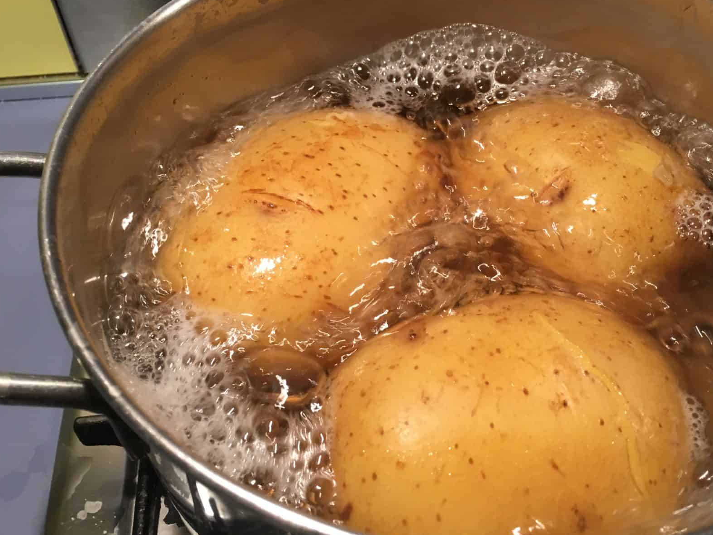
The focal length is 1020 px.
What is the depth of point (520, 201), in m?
0.302
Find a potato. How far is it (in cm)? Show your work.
Location: (509, 431)
Edge pixels: (330, 433), (686, 428)
Apparent span = √((686 − 330)² + (433 − 428)²) = 356 px
Real span ≈ 8.5 cm
Distance = focal length × real span / apparent span = 1020 × 8.5 / 356 = 24.4 cm
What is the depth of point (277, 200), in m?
0.277
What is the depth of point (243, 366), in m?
0.275
